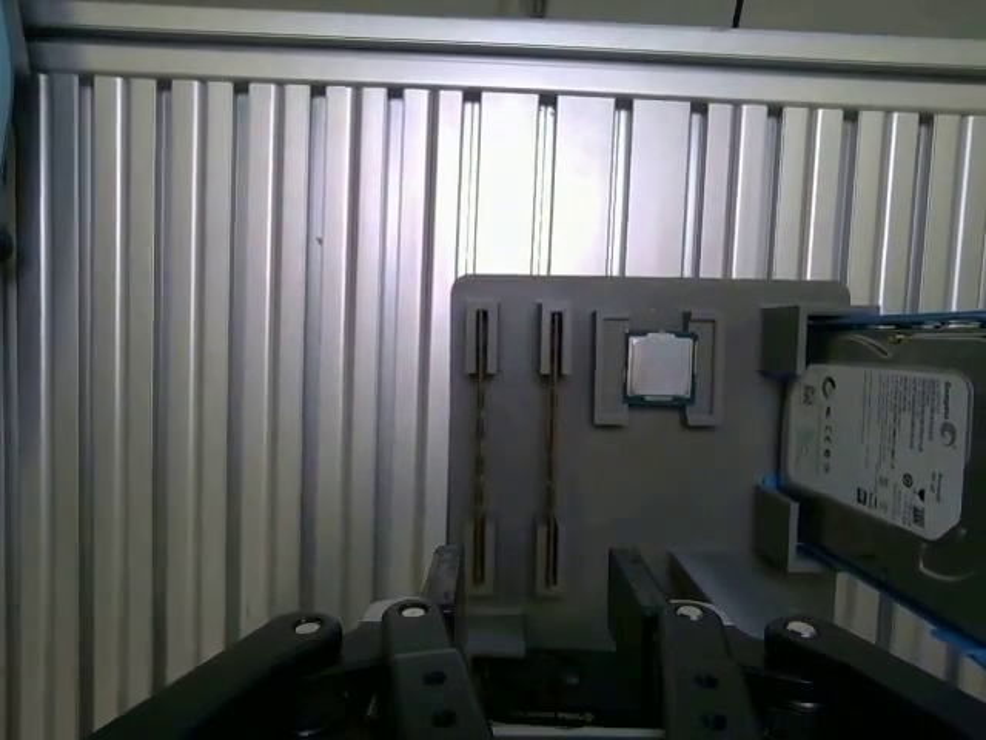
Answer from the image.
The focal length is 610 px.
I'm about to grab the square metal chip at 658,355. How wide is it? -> 3.3 cm
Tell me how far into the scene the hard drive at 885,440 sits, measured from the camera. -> 23.3 cm
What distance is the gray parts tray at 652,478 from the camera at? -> 31.6 cm
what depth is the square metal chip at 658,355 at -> 30.1 cm
